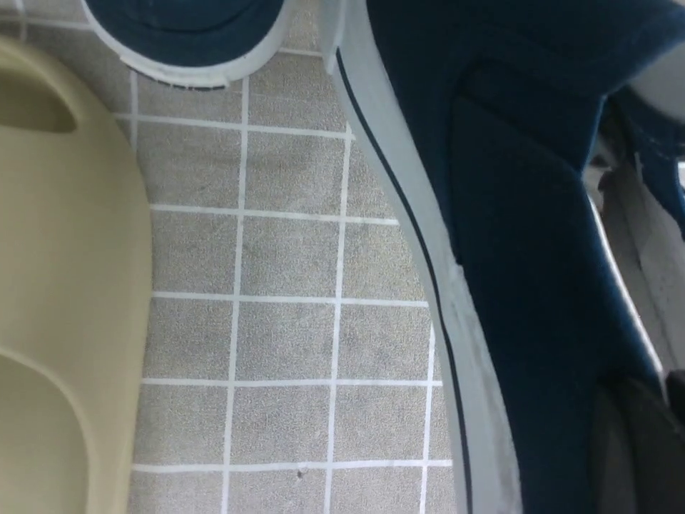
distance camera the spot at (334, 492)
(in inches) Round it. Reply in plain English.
Looking through the camera, the spot at (334, 492) is about 13in away.
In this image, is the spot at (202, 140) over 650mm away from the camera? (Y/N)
N
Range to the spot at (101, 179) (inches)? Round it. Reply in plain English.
The spot at (101, 179) lies at roughly 11in from the camera.
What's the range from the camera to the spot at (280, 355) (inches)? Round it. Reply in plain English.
Along the camera's viewing axis, the spot at (280, 355) is 12in out.
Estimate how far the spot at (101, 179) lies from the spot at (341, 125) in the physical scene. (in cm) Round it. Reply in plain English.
The segment joining the spot at (341, 125) and the spot at (101, 179) has a length of 11cm.
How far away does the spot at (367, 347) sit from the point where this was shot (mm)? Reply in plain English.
In this image, the depth of the spot at (367, 347) is roughly 320mm.
